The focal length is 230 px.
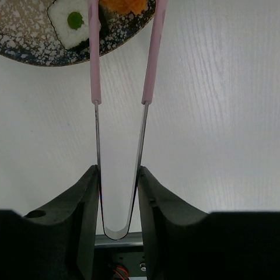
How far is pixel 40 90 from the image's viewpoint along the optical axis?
0.837 feet

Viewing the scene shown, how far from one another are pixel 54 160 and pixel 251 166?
0.825 feet

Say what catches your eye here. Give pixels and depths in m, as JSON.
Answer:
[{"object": "speckled grey plate", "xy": [12, 35], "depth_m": 0.217}]

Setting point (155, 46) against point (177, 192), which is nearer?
point (155, 46)

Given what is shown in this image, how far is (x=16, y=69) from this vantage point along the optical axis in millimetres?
245

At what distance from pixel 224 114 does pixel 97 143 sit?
0.489ft

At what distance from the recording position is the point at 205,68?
0.762ft

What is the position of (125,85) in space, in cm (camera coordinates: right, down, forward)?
(-1.6, -5.9, 24.6)

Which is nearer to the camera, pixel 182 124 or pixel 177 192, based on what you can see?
pixel 182 124

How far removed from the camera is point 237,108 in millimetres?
250

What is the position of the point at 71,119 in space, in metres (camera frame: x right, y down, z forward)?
(-0.083, -0.025, 0.270)

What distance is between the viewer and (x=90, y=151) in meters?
0.291

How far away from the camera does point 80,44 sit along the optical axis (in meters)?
0.215

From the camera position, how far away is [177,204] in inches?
3.42

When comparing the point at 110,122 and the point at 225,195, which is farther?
the point at 225,195

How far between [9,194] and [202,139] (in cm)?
30.1

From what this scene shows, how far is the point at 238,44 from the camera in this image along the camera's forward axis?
221 millimetres

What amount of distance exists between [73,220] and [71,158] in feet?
0.792
